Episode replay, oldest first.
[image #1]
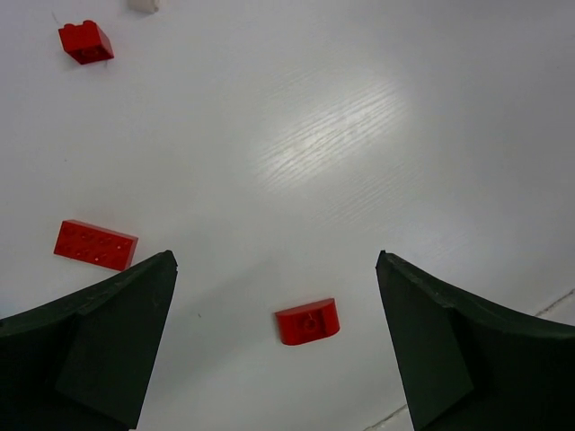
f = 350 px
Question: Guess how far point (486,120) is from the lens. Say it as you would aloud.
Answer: Thirty-eight centimetres.

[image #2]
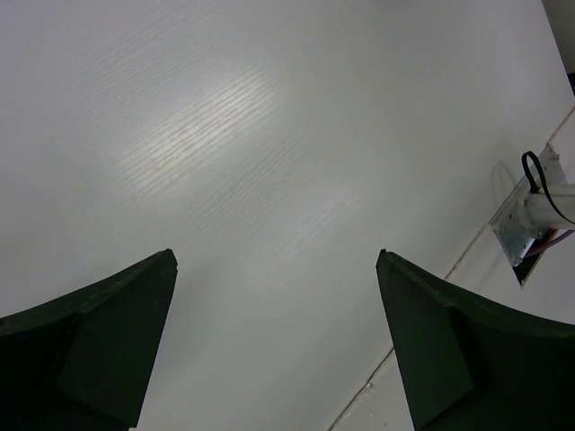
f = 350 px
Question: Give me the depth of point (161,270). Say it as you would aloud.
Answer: Thirteen centimetres.

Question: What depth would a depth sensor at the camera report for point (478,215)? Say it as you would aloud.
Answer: Forty-nine centimetres.

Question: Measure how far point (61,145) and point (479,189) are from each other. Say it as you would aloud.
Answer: Fifty centimetres.

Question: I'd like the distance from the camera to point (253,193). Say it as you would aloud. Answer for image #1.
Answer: Thirty-five centimetres.

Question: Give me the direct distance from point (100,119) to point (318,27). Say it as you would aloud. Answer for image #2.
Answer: Twenty-three centimetres.

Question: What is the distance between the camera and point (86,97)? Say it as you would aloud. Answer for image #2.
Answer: Twenty-seven centimetres.

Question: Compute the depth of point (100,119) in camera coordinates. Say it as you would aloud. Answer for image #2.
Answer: Twenty-seven centimetres.

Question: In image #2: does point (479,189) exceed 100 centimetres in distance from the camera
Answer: Nope.

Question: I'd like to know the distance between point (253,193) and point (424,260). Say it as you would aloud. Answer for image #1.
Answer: Twenty centimetres.

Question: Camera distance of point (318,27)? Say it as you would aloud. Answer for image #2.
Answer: Thirty-six centimetres.

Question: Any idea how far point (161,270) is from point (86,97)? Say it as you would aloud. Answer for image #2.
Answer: Twenty-one centimetres.

